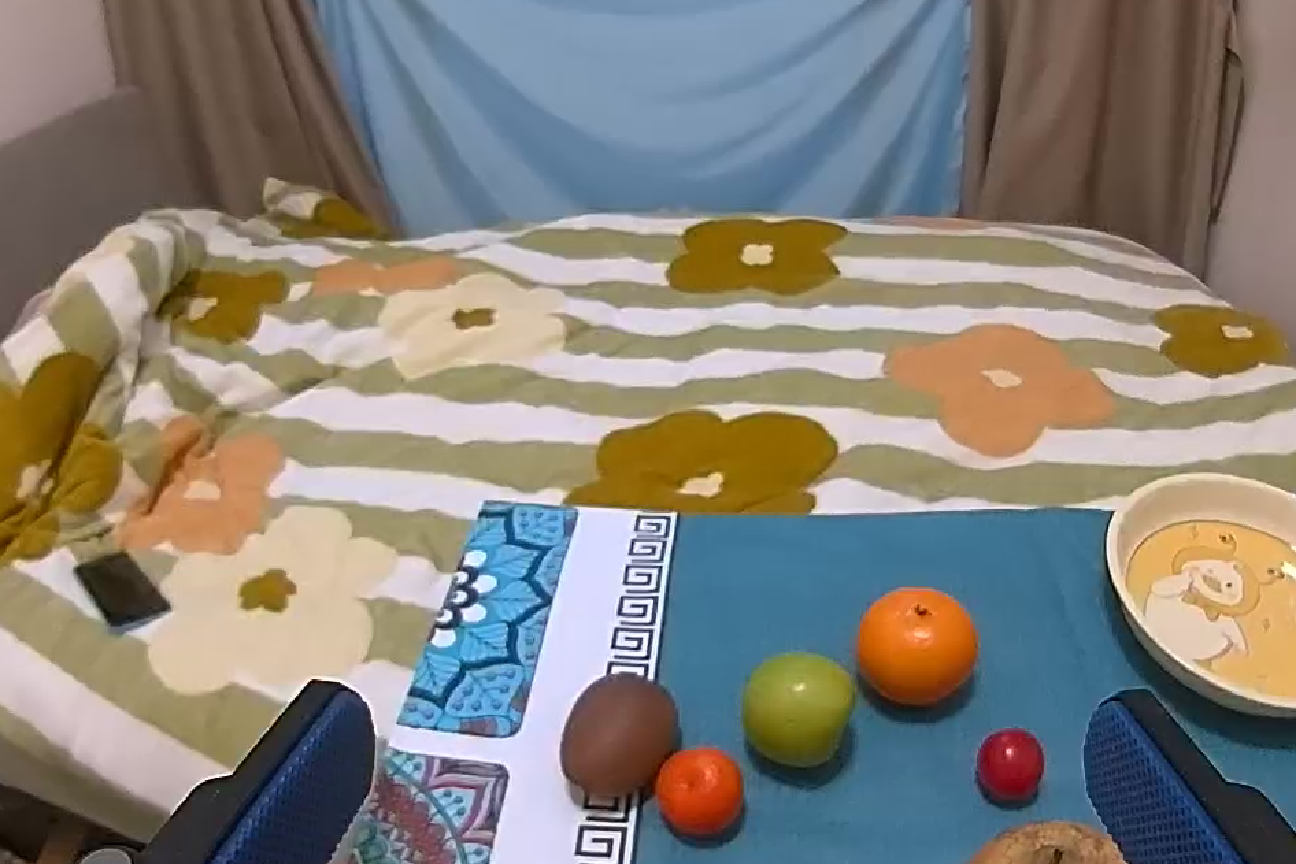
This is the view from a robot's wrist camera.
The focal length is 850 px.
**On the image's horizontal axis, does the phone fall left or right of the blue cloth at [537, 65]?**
left

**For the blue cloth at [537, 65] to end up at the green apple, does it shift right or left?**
right

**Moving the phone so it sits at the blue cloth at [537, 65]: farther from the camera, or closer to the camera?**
farther

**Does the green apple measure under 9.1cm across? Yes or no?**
yes

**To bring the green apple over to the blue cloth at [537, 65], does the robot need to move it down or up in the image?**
up

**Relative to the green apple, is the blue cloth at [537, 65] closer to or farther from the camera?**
farther

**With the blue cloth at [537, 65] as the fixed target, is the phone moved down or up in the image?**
up

